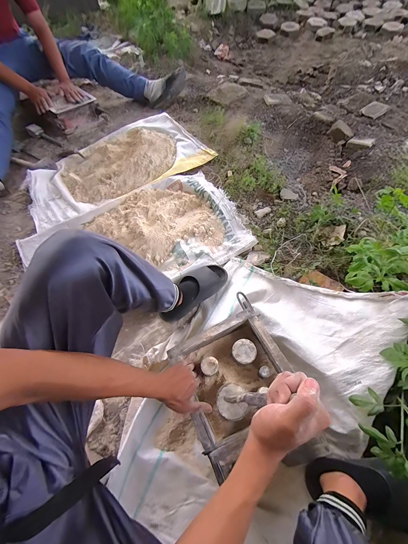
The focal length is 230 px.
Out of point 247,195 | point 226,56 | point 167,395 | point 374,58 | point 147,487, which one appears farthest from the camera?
point 226,56

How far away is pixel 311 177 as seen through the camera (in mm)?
1012

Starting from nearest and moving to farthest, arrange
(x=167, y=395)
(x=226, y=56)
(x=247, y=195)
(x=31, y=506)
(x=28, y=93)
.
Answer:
(x=31, y=506), (x=167, y=395), (x=247, y=195), (x=28, y=93), (x=226, y=56)

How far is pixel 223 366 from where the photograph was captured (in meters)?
0.581

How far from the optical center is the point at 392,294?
1.688 feet

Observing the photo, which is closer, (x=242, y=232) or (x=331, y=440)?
(x=331, y=440)

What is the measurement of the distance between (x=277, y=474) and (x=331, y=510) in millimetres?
185

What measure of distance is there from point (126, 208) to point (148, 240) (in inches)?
8.45

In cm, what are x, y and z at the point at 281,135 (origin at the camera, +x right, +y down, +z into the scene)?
(39.6, -70.0, 117.1)

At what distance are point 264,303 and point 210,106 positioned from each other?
3.863ft

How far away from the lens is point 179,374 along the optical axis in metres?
0.467

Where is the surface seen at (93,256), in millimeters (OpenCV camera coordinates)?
(-155, -22, 320)

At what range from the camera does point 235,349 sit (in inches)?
22.07

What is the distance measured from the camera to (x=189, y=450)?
0.571 metres

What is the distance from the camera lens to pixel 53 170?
107.1cm

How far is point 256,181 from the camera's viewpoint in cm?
99.4

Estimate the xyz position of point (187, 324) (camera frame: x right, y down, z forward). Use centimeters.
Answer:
(-5.1, 16.4, 71.3)

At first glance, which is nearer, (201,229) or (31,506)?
(31,506)

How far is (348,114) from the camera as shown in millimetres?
1161

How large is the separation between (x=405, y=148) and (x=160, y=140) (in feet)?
3.647

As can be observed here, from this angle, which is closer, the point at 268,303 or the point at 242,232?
the point at 268,303

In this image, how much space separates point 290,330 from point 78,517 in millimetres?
561

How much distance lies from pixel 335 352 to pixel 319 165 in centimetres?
88.4
